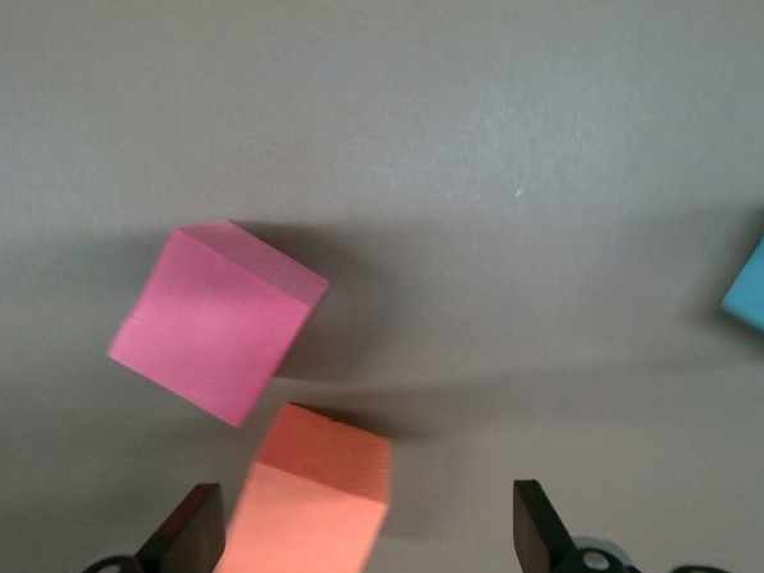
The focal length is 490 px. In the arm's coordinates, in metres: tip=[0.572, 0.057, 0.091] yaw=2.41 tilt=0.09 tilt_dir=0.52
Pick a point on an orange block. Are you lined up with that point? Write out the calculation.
Orange block: pixel (311, 522)
Where the gripper would land: (384, 384)
Gap right in the picture: about -0.030 m
Gap up in the picture: about -0.043 m
Picture right, in the arm's axes = (cos(yaw), sin(yaw)) = (cos(2.41), sin(2.41)) = (-0.744, 0.668)
Picture up, in the arm's axes = (-sin(yaw), cos(yaw)) = (-0.668, -0.744)
Move = gap right * picture right + gap up * picture up = -0.030 * (-0.744, 0.668) + (-0.043) * (-0.668, -0.744) = (0.051, 0.012) m
Goal = tip + move = (0.572, 0.057) + (0.051, 0.012) = (0.623, 0.069) m
Length of the move = sqrt(0.051^2 + 0.012^2) = 0.052 m
Lined up (within 0.02 m)? 0.052 >= 0.02, so no
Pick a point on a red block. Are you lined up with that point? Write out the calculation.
Red block: pixel (217, 320)
Where the gripper would land: (384, 384)
Gap right in the picture: about -0.062 m
Gap up in the picture: about 0.049 m
Picture right, in the arm's axes = (cos(yaw), sin(yaw)) = (cos(2.41), sin(2.41)) = (-0.744, 0.668)
Picture up, in the arm's axes = (-sin(yaw), cos(yaw)) = (-0.668, -0.744)
Move = gap right * picture right + gap up * picture up = -0.062 * (-0.744, 0.668) + 0.049 * (-0.668, -0.744) = (0.013, -0.078) m
Goal = tip + move = (0.572, 0.057) + (0.013, -0.078) = (0.585, -0.021) m
Length of the move = sqrt(0.013^2 + (-0.078)^2) = 0.079 m
Lined up (within 0.02 m)? 0.079 >= 0.02, so no
